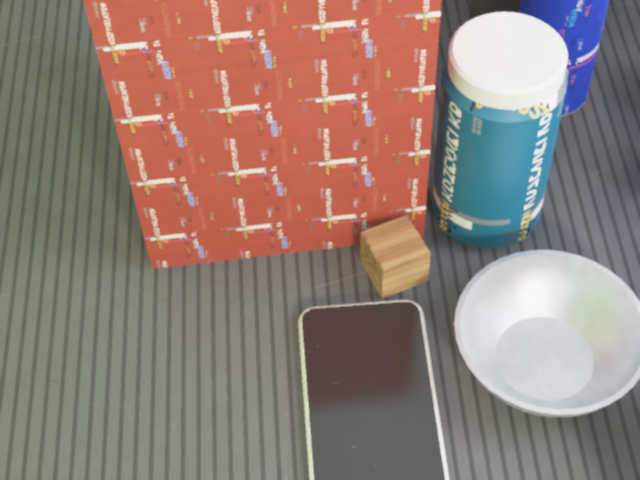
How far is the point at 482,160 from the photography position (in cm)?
62.0

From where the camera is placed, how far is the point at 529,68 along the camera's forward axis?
0.588m

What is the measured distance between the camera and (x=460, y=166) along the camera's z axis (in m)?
0.634

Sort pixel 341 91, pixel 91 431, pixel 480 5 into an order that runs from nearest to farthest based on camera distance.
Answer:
pixel 341 91 → pixel 91 431 → pixel 480 5

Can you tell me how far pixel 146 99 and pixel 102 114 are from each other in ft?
0.672

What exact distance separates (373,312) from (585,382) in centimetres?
12.6

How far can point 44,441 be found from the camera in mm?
619

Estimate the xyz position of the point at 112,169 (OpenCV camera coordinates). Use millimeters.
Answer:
(-136, -46, 736)

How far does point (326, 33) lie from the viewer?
550 millimetres

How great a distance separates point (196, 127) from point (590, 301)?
246 millimetres

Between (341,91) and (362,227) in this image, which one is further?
(362,227)

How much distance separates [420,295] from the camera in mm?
670

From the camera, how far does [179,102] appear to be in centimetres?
57.6

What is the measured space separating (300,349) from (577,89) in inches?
10.12

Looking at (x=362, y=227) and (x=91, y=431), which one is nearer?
(x=91, y=431)

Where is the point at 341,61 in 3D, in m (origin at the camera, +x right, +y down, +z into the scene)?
(0.011, -0.090, 0.567)

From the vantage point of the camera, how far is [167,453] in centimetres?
61.2

